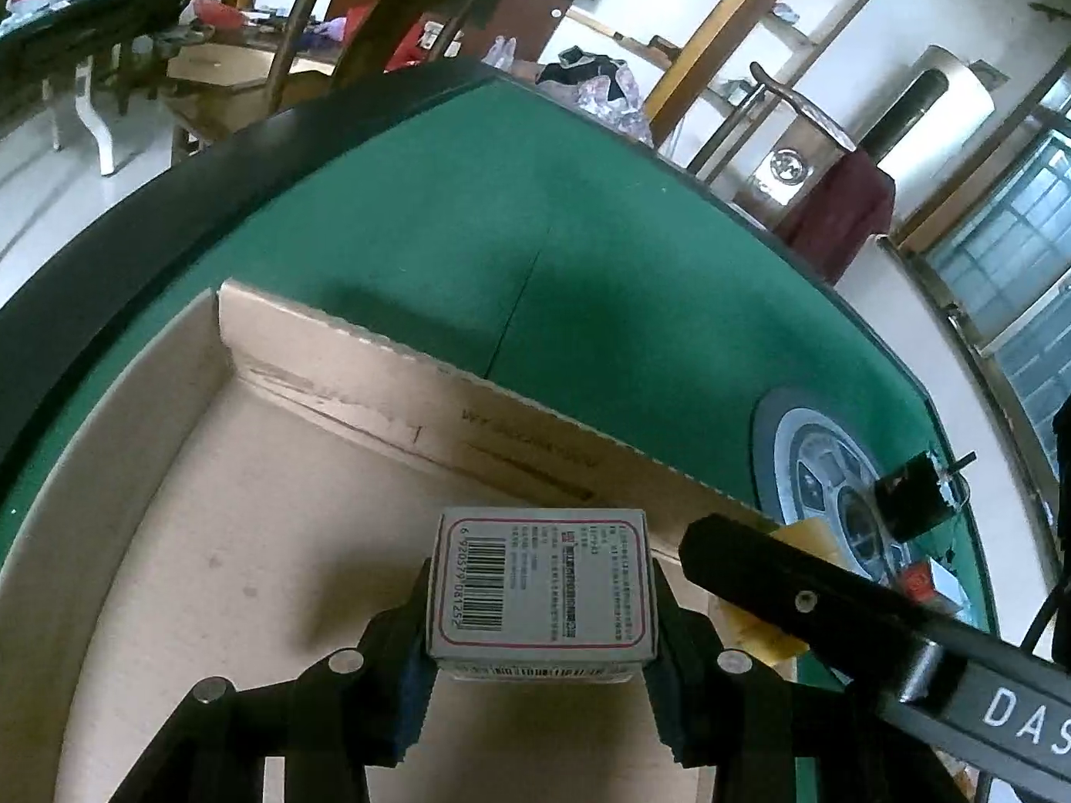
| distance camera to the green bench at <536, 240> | 23.0 centimeters |
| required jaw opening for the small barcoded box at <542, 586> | 4.5 centimeters |
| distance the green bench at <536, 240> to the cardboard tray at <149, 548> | 21.9 centimeters |
